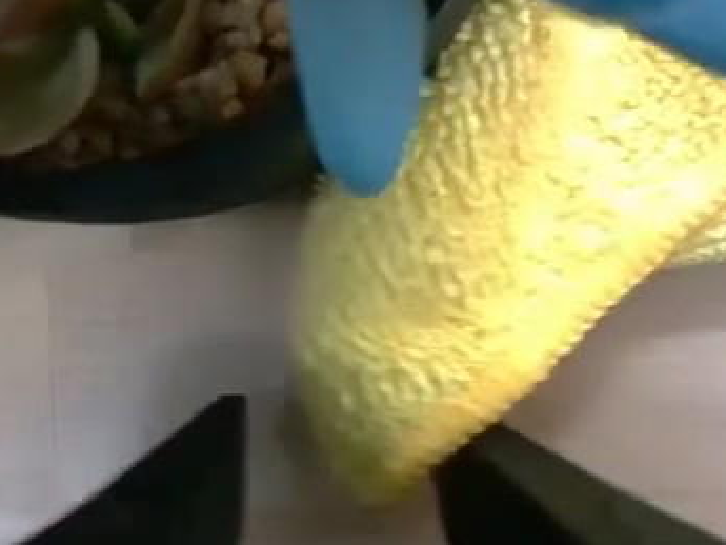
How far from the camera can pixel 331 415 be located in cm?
10.2

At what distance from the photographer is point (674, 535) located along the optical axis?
0.066m

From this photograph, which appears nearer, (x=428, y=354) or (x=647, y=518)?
(x=647, y=518)

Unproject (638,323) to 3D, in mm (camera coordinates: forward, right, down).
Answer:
(115, 44, 8)

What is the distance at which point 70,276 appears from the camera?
0.124 m

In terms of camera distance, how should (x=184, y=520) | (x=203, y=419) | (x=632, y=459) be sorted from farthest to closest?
(x=632, y=459) → (x=203, y=419) → (x=184, y=520)

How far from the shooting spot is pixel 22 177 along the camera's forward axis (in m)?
0.100

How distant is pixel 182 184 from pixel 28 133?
0.022 m

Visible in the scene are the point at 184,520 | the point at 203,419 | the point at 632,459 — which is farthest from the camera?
the point at 632,459

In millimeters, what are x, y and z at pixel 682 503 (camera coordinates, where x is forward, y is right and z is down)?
(110, 50, 36)

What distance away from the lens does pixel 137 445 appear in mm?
118

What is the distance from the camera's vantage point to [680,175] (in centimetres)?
9.2

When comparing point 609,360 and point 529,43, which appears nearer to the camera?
point 529,43

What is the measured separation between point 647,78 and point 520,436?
48 millimetres

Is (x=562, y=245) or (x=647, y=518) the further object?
(x=562, y=245)

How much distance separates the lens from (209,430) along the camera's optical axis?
0.087 m

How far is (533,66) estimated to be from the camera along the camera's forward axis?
0.298ft

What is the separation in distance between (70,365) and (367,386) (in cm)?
6.0

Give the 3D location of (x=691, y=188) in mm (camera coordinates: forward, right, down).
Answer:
(93, 42, -11)

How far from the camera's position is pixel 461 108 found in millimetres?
93

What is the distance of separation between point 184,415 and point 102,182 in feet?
0.145

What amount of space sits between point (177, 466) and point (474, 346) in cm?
4.2
